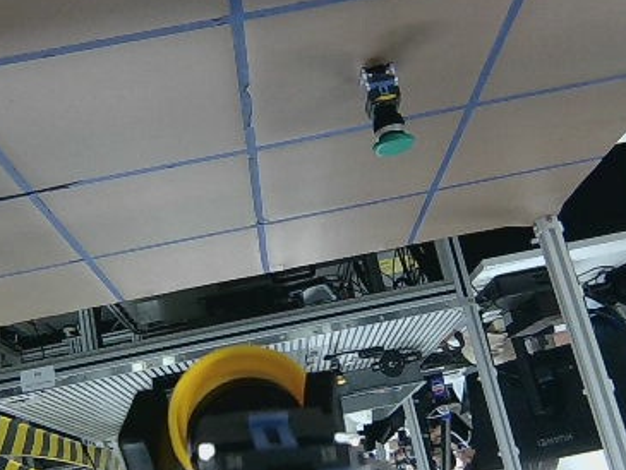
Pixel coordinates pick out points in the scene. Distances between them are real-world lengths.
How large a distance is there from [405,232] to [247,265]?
252 millimetres

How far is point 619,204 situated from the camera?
6.827ft

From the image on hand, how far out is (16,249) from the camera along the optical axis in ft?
3.199

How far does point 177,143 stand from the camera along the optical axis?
804 mm

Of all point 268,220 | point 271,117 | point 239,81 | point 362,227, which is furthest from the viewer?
point 362,227

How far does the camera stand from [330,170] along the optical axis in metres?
0.960

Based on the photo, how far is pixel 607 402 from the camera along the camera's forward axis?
124.9cm

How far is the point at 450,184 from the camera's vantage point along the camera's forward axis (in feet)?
3.611

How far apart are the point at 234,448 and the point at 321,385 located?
0.138 feet

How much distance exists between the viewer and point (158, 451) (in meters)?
0.179

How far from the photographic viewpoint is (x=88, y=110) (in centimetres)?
70.6

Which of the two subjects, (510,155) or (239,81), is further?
(510,155)

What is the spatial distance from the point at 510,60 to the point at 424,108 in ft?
0.329

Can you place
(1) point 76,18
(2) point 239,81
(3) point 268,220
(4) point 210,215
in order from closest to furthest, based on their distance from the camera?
(1) point 76,18 < (2) point 239,81 < (4) point 210,215 < (3) point 268,220

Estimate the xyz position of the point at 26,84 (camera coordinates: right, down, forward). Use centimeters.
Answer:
(-23.5, -12.3, 64.7)

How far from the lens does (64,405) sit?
204.7cm

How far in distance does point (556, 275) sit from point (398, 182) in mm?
406

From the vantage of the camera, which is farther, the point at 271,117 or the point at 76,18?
the point at 271,117

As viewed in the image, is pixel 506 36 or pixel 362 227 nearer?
pixel 506 36

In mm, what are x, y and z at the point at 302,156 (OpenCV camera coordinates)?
(-12, -88, 904)

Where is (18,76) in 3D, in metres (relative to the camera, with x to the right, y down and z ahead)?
(-0.237, -0.127, 0.634)

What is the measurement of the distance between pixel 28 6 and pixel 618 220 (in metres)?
1.798

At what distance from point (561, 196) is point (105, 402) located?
1.400 metres
